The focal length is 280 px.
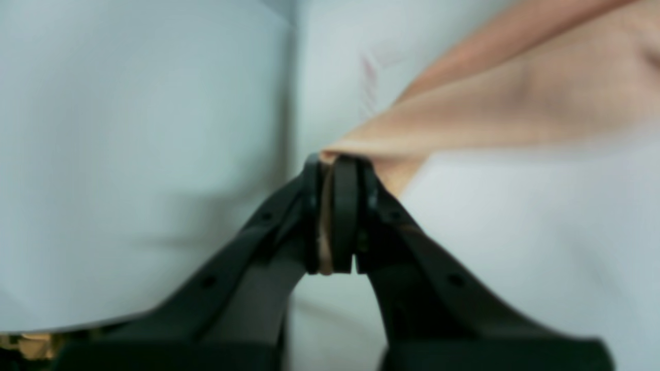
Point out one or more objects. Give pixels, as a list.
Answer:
- shirt [515,108]

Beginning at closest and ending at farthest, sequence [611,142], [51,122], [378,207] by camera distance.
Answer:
[378,207] < [611,142] < [51,122]

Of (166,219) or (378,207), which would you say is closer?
(378,207)

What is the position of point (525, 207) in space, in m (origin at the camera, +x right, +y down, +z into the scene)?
(0.166, 0.017, 0.244)

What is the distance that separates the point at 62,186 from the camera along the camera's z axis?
337 millimetres

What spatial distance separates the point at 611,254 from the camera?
0.203 metres

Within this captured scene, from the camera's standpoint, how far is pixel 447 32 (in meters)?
0.318

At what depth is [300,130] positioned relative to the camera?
0.473m

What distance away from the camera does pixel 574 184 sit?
0.734 ft

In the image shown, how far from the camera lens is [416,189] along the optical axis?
31.5cm

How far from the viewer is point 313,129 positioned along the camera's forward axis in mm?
450

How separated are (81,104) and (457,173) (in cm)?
46.0

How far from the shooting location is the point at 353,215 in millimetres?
93

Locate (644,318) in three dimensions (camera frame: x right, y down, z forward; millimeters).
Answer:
(212, 90, 187)

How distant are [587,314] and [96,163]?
536mm

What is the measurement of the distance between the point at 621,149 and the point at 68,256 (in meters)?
0.568

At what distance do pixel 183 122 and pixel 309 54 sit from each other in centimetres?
23.6

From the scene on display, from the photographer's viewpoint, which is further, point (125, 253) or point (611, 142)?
point (125, 253)
